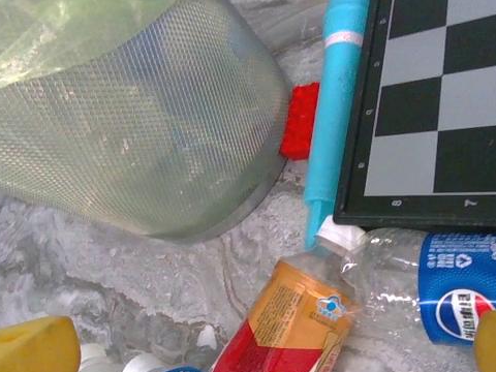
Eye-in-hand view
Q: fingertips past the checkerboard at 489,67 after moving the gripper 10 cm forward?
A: No.
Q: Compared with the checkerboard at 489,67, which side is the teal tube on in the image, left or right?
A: Left.
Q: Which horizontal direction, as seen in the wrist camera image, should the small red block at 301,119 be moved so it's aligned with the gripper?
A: Left.
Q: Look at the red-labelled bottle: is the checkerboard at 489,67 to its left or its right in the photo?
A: Right.
